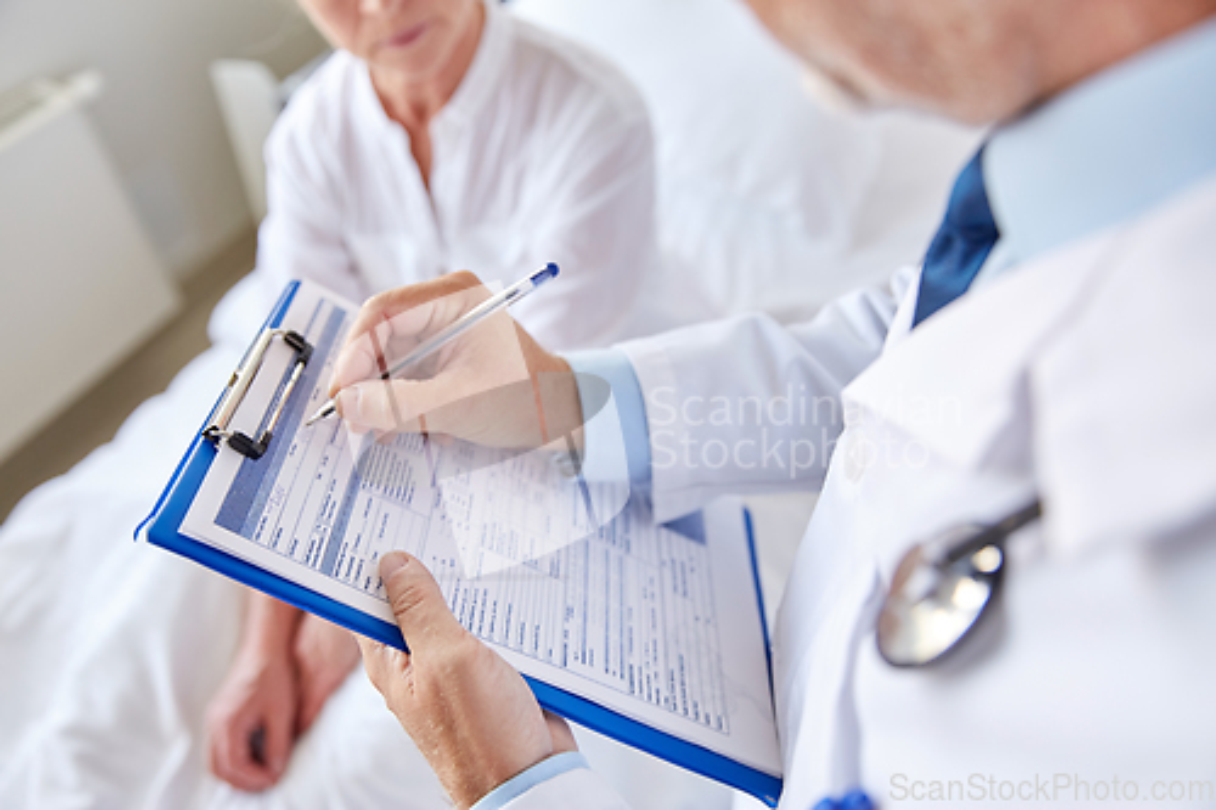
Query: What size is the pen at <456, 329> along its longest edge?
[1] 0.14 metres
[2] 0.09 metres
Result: 1
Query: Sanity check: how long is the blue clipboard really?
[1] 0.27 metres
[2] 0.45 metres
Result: 1
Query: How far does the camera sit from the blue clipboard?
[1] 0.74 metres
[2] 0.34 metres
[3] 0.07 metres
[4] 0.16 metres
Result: 2
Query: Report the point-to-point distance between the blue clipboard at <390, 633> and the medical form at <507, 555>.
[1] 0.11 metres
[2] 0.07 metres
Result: 2
